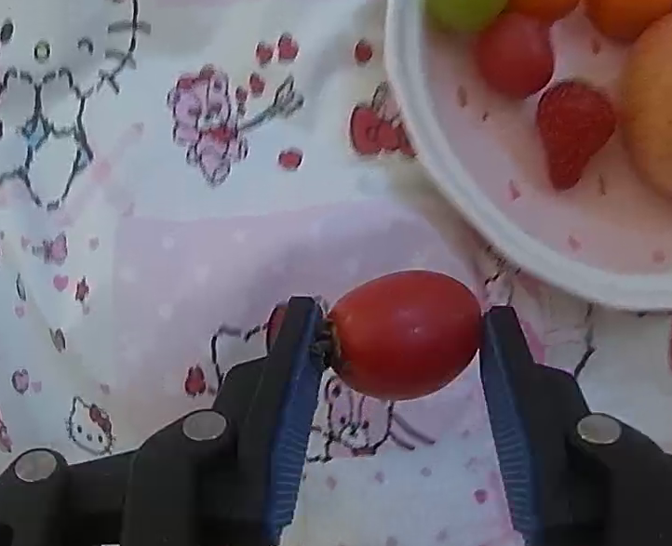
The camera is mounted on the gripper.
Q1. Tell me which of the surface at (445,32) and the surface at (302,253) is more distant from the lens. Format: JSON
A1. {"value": "surface at (445,32)"}

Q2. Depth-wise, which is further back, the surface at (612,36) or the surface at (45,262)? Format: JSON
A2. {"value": "surface at (612,36)"}

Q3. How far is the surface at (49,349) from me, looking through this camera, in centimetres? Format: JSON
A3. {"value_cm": 17.0}

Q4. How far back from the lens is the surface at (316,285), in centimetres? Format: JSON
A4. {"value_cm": 18.1}

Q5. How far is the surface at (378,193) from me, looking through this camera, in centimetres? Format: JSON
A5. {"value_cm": 19.3}

